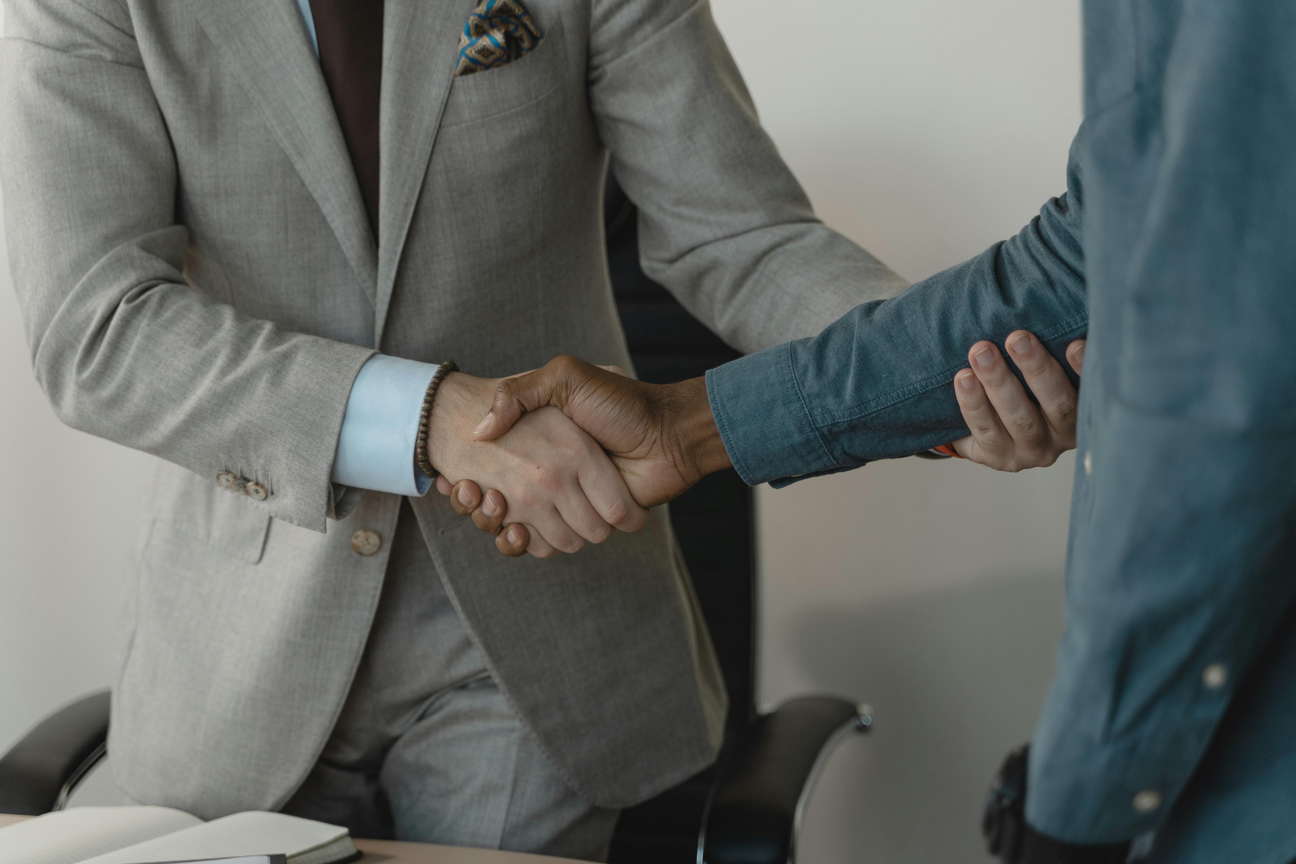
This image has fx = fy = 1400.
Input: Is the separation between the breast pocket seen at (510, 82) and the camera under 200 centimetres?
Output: yep
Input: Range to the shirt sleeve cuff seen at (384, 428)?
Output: 88.5 centimetres
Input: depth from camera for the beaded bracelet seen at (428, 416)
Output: 89.7 centimetres
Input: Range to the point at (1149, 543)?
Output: 53.5 centimetres
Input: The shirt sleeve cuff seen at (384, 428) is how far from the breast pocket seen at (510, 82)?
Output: 25.1 centimetres
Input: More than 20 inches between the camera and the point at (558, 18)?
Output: yep
